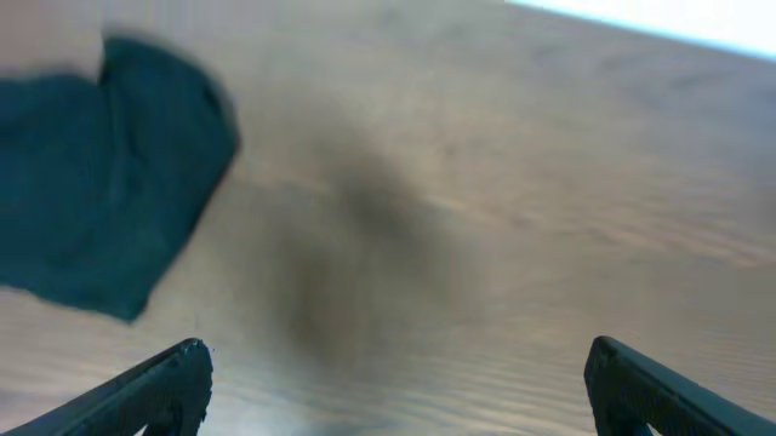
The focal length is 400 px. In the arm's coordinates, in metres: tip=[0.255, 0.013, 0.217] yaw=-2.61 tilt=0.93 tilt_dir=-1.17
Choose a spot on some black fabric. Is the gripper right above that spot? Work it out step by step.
Black fabric: at (117, 144)
Where the gripper would land: (336, 396)
Offset right in the picture ≈ -0.184 m
Offset up in the picture ≈ 0.173 m
Picture right, in the arm's axes = (cos(yaw), sin(yaw)) = (cos(-2.61), sin(-2.61)) = (-0.862, -0.507)
Picture up, in the arm's axes = (-sin(yaw), cos(yaw)) = (0.507, -0.862)
Move = offset right × picture right + offset up × picture up = -0.184 × (-0.862, -0.507) + 0.173 × (0.507, -0.862) = (0.246, -0.056) m
New position = tip + move = (0.255, 0.013) + (0.246, -0.056) = (0.501, -0.043) m
Length of the move = √(0.246² + (-0.056)²) = 0.252 m
Lined up (within 0.02 m)? 0.252 ≥ 0.02, so no
